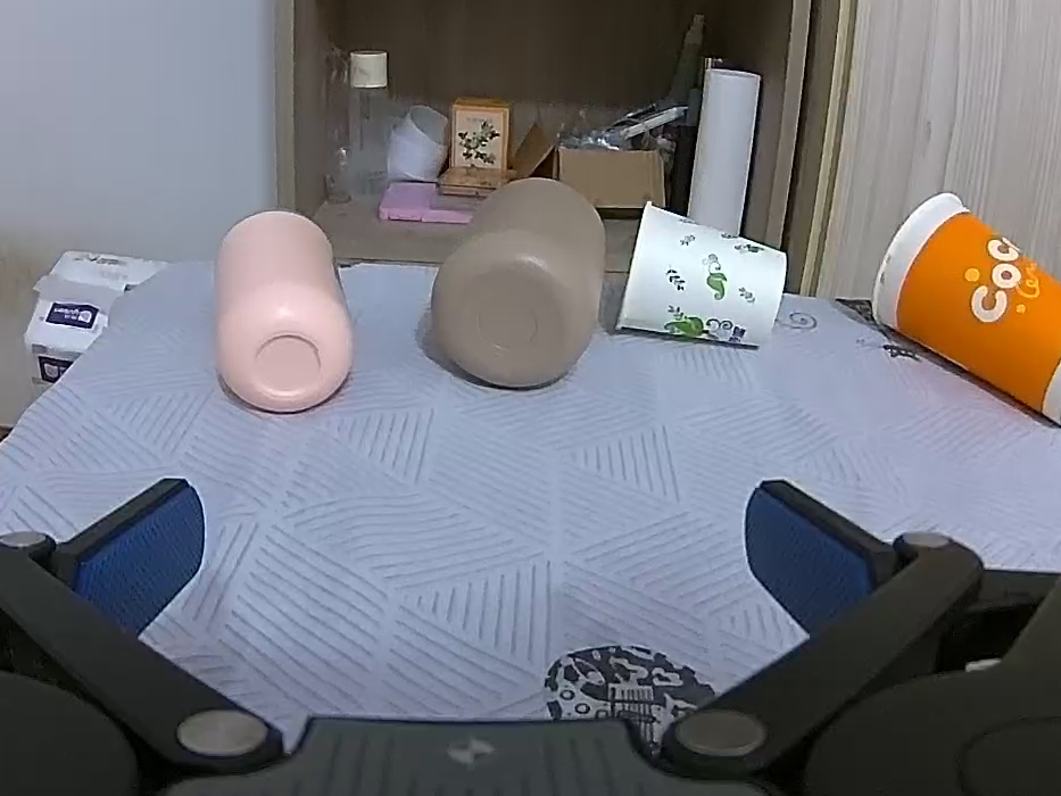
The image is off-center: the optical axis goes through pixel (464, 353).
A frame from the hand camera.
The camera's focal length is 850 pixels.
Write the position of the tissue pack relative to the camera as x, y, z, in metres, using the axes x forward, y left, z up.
0.925, 0.458, -0.025

